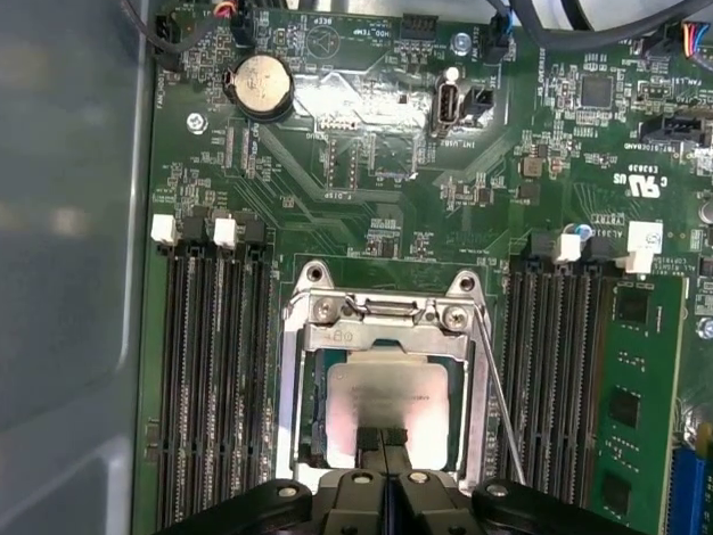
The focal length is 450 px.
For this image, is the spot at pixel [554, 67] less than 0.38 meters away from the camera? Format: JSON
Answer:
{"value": true}
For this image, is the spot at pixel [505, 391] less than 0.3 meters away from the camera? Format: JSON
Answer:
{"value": true}
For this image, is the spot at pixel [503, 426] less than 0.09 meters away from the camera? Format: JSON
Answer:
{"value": false}
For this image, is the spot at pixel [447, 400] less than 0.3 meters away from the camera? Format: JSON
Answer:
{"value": true}
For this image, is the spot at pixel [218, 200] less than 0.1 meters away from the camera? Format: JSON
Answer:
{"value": false}
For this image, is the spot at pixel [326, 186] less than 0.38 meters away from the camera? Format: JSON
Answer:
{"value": true}
